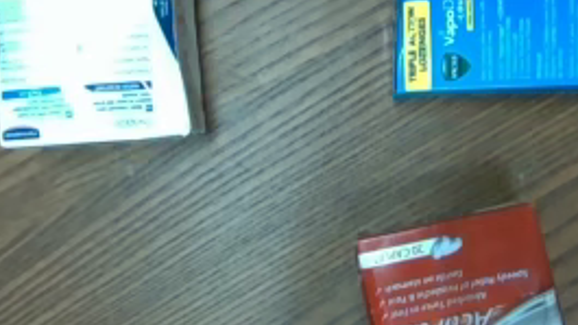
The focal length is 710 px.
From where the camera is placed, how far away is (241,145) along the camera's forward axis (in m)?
0.31

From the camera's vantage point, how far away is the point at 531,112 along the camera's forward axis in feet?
1.00

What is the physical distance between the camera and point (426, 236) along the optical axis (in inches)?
10.94

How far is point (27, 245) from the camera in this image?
1.056ft

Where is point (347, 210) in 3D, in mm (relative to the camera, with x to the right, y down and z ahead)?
(25, 20, 311)

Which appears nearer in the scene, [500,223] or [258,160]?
[500,223]

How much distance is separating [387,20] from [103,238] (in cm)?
16.0

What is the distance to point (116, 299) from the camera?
1.045ft

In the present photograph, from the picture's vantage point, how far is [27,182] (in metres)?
0.32

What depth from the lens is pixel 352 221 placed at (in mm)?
310

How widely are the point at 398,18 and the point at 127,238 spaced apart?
0.500ft

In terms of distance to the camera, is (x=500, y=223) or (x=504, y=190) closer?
(x=500, y=223)

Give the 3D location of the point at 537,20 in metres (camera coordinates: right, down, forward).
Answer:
(0.094, -0.054, 0.273)

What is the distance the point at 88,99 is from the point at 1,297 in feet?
0.36

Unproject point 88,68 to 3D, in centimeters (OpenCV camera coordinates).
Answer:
(-8.2, -3.8, 28.2)

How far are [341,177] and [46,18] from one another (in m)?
0.14

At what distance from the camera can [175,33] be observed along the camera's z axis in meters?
0.28

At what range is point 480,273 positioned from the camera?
0.28 m

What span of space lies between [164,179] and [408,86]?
11.6 cm

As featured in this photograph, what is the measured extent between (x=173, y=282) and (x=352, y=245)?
8.1cm

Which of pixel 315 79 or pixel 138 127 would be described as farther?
pixel 315 79
